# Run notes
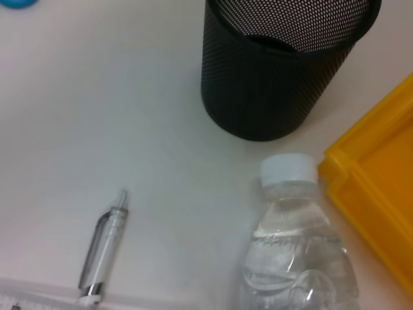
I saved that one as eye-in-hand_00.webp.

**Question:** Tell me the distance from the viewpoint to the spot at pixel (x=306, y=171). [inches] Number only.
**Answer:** 8.5

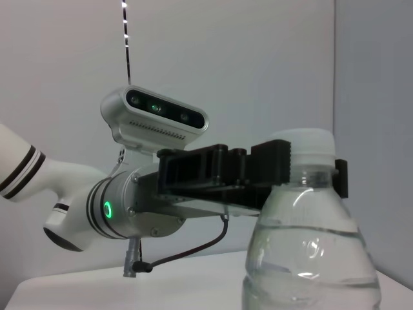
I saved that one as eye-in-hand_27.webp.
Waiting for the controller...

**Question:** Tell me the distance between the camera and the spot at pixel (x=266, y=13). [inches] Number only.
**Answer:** 29.3

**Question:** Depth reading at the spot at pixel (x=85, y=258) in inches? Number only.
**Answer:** 28.2

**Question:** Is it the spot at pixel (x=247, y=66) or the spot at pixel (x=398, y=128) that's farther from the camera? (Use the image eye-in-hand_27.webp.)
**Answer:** spot at pixel (x=247, y=66)

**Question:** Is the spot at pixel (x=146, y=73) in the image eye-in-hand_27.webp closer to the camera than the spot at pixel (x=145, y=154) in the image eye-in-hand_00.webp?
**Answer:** no

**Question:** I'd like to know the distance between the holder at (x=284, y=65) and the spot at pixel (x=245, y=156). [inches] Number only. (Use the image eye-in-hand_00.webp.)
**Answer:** 3.7

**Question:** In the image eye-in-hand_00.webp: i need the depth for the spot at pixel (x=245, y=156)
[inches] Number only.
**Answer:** 10.2

